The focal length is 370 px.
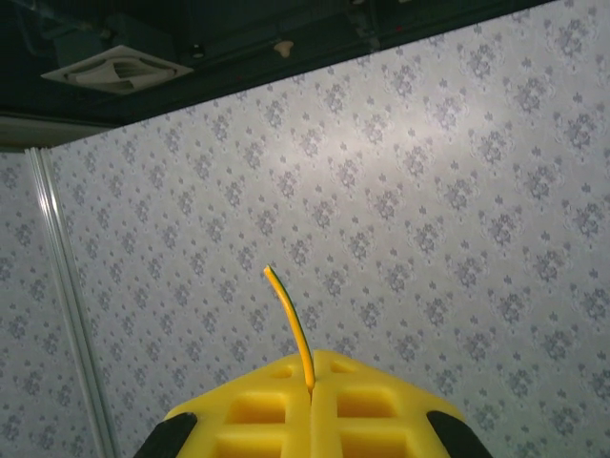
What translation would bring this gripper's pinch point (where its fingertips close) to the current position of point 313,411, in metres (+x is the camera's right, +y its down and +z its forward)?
(0.000, -0.004, -0.029)

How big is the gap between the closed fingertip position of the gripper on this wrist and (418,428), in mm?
39

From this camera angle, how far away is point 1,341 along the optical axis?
766 millimetres

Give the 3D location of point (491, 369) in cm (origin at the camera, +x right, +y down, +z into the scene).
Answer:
(31.3, 23.7, 62.4)

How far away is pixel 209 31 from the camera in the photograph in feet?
11.238

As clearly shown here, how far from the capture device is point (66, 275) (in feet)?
2.921

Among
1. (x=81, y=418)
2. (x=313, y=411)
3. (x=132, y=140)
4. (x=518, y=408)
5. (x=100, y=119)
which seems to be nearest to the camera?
(x=313, y=411)

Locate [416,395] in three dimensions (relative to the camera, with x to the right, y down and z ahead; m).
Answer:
(0.021, 0.031, 0.069)

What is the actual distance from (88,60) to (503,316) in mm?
3517

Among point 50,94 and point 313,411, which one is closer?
point 313,411

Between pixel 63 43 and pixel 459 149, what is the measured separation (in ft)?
11.789

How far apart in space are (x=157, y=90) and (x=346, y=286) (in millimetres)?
3693

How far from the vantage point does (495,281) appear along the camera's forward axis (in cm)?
60.1

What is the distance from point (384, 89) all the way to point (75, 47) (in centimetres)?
336.1

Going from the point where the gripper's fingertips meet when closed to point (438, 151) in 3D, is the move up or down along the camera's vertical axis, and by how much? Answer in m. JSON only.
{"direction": "up", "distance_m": 0.162}

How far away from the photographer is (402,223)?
0.636 m

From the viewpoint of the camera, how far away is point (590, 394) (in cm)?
58.0

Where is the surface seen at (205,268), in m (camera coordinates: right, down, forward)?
(-0.212, 0.082, 0.783)

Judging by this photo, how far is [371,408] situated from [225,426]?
1.13 inches

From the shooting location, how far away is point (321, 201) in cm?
67.9

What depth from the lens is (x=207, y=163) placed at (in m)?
0.744

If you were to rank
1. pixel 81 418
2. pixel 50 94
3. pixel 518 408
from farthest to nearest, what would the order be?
pixel 50 94 → pixel 81 418 → pixel 518 408

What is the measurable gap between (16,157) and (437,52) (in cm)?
90.6

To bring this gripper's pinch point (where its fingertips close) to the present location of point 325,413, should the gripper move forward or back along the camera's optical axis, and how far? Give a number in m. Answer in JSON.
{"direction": "back", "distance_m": 0.029}

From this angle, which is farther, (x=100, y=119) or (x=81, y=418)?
(x=100, y=119)

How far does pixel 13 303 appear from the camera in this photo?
796 millimetres
